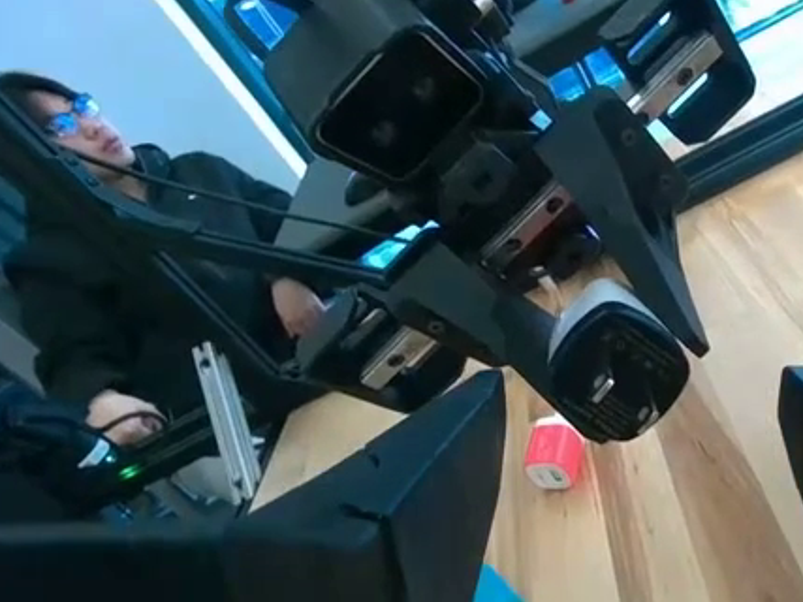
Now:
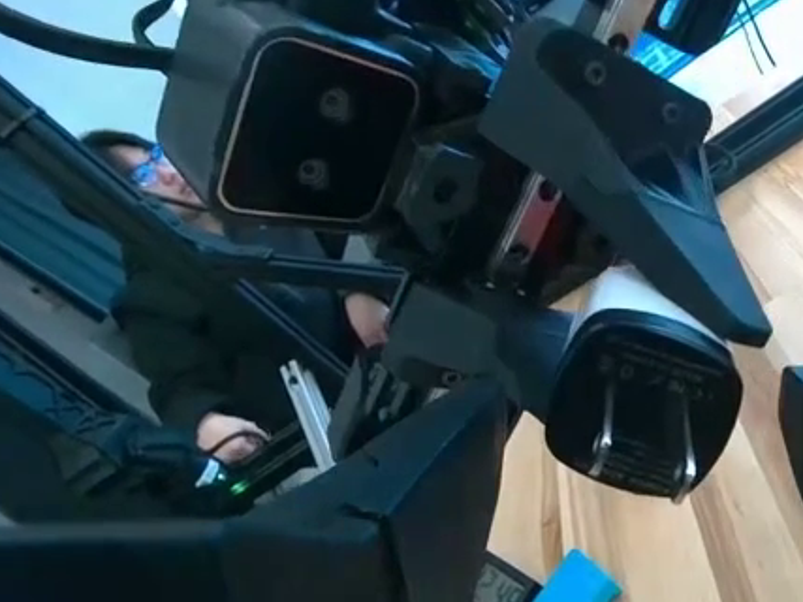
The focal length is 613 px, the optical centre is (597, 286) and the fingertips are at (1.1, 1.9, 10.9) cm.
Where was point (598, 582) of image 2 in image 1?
[505, 598]
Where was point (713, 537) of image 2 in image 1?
[623, 559]
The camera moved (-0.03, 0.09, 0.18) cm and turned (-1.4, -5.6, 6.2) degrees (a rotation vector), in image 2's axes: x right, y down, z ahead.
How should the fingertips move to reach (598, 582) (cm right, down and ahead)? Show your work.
Same point in image 1: (505, 598)
Lens distortion: small
With the camera's turn undone = (505, 598) rotated by (1.4, 5.6, -6.2) degrees = (599, 582)
Parallax in x = 599 - 598 = 1 px, too small to triangulate
Estimated depth ≈ 32.0 cm
Right of the camera ≈ 0.1 cm
Down from the camera ≈ 15.6 cm
From the fingertips = (right, down, depth) - fingertips = (0.1, 15.6, 32.0) - (1.1, 1.9, 10.9) = (-1.0, 13.7, 21.1) cm
Between the fingers? no
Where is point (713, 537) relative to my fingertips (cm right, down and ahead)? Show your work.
Same point in image 1: (623, 559)
Lens distortion: small
With the camera's turn undone = (623, 559) rotated by (1.4, 5.6, -6.2) degrees = (711, 537)
Parallax in x = 711 - 713 = -2 px, too small to triangulate
Estimated depth ≈ 31.7 cm
Right of the camera = (x - centre x) · depth / focal length = (713 - 597) · 31.7 / 613 = 6.0 cm
Down from the camera = (y - centre y) · depth / focal length = (537 - 286) · 31.7 / 613 = 13.0 cm
From the fingertips = (right, down, depth) - fingertips = (6.0, 13.0, 31.7) - (1.1, 1.9, 10.9) = (4.9, 11.1, 20.8) cm
Between the fingers? no
